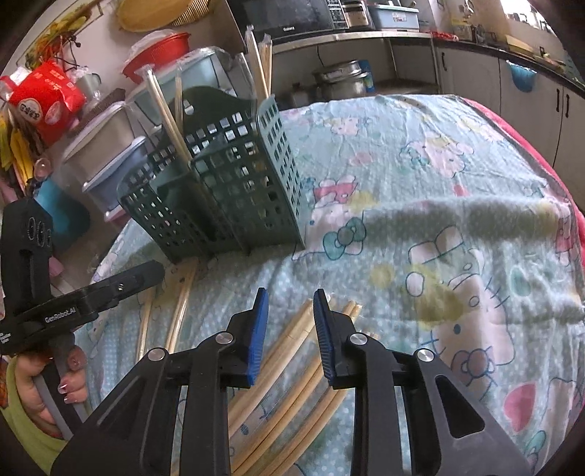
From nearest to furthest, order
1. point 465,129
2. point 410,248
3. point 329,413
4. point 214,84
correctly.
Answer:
point 329,413 < point 410,248 < point 465,129 < point 214,84

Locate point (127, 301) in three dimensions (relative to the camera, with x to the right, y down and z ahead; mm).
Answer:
(-210, 78, 227)

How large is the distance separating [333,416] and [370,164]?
0.844ft

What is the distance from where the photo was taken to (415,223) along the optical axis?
16.5cm

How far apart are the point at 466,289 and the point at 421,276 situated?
3.6 centimetres

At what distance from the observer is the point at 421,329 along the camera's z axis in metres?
0.12

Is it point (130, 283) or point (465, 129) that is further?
point (465, 129)

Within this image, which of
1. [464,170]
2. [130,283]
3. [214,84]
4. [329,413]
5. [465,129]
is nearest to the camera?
[329,413]

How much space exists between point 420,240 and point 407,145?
173 mm

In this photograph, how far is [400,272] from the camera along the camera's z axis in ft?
0.49

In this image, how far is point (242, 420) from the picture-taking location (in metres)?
0.11

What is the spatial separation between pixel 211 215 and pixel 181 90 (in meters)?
0.13

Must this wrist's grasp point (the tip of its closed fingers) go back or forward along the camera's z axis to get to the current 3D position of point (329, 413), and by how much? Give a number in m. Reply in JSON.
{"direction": "back", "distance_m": 0.029}

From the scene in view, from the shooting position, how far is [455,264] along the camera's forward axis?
0.14m

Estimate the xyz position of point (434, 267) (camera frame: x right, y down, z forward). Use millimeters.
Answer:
(108, 20, 142)

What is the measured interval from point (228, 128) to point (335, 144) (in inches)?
7.12

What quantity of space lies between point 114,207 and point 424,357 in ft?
3.26

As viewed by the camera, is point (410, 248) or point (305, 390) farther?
point (410, 248)

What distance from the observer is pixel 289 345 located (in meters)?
0.14

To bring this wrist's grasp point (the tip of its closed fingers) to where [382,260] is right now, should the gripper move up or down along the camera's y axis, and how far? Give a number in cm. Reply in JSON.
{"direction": "up", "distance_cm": 2.1}

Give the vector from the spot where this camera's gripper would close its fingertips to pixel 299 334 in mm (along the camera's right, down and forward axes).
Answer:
(5, 27, 14)

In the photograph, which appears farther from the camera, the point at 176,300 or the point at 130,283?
the point at 176,300

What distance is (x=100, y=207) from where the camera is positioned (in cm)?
66.2

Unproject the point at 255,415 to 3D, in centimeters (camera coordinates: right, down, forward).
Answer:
(-2.3, 11.4, 11.2)

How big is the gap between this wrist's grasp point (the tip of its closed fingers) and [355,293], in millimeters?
52

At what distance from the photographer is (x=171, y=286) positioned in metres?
0.22

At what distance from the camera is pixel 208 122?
0.19 metres
